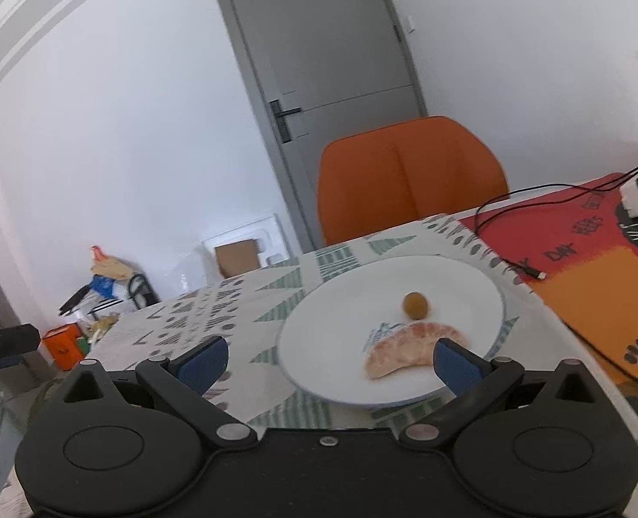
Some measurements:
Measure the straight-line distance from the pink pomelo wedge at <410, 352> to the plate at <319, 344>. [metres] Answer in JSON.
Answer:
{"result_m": 0.092}
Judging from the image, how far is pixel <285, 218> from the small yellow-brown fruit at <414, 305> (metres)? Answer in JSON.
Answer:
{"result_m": 1.503}
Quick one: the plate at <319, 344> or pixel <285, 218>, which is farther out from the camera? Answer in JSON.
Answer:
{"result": "pixel <285, 218>"}
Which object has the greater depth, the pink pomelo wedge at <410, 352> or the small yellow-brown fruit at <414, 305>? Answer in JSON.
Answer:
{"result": "small yellow-brown fruit"}
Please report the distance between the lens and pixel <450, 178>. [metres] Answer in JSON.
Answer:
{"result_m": 0.733}
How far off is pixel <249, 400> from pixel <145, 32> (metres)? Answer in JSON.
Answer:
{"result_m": 1.950}
